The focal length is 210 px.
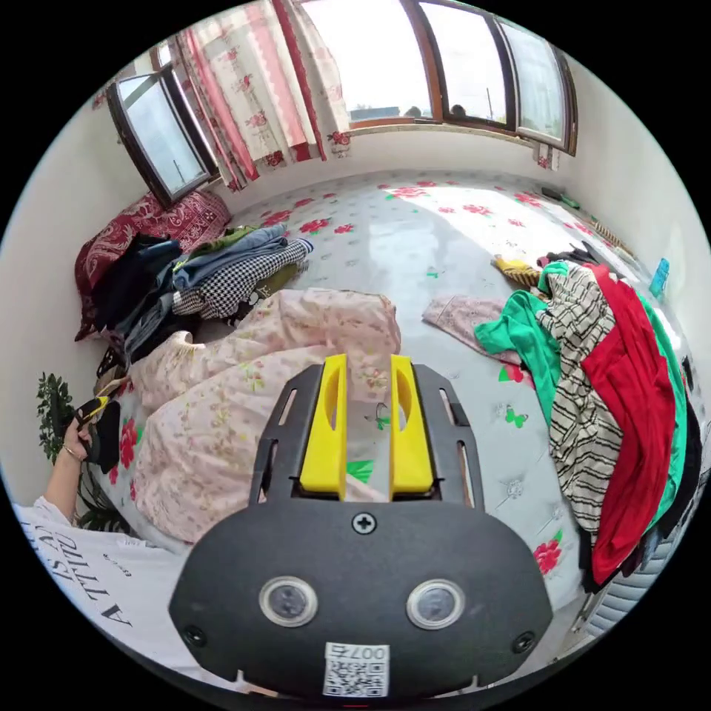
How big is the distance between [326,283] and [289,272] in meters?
0.137

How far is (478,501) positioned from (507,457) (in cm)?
34.7

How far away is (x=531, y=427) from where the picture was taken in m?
0.296

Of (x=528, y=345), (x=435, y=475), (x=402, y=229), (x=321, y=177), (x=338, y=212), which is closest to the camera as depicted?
(x=435, y=475)

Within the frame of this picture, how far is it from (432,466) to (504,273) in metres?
0.666

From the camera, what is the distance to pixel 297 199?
1.100 meters

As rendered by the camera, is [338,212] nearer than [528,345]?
No

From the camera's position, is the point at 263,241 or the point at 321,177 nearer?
the point at 263,241

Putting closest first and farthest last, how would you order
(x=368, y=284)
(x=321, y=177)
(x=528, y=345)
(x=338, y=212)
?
(x=528, y=345) → (x=368, y=284) → (x=338, y=212) → (x=321, y=177)

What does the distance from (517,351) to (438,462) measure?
1.428 feet

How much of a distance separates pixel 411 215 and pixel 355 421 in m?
0.850

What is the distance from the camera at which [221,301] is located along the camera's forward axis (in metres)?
0.435

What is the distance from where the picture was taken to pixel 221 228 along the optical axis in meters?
1.220

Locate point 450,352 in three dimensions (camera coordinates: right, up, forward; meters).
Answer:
(0.198, 0.023, 0.407)

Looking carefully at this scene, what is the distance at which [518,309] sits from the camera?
0.372 metres

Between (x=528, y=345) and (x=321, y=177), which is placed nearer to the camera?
(x=528, y=345)

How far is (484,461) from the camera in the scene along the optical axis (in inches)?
11.49

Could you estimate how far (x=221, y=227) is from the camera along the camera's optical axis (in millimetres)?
1218

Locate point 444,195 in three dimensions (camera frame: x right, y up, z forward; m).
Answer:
(0.467, 0.880, 0.821)

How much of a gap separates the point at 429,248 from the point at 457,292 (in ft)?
0.728

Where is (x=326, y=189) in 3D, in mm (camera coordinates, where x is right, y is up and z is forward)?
(-197, 1151, 1095)

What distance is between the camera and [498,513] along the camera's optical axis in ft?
0.794

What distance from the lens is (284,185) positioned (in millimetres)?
1150
